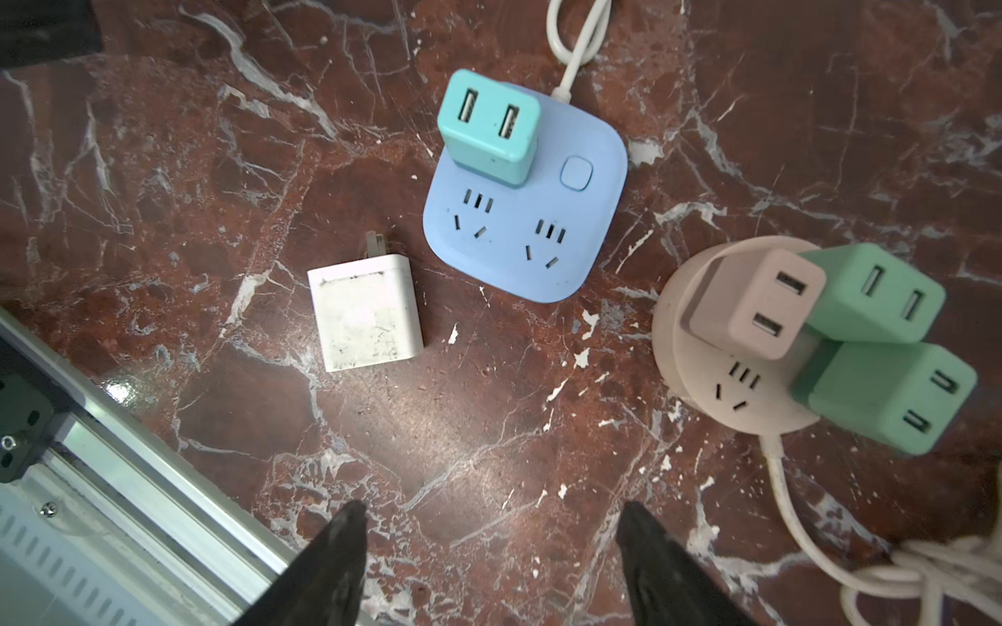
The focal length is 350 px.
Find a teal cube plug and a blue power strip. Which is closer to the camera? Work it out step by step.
Teal cube plug: at (882, 301), depth ≈ 14.0 cm
Blue power strip: at (523, 238), depth ≈ 19.3 cm
Depths: 14.0 < 19.3
Answer: teal cube plug
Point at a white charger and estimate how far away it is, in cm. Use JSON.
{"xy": [363, 292], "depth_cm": 19.8}
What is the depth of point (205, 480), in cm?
24.4
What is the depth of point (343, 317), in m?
0.200
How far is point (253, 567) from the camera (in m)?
0.244
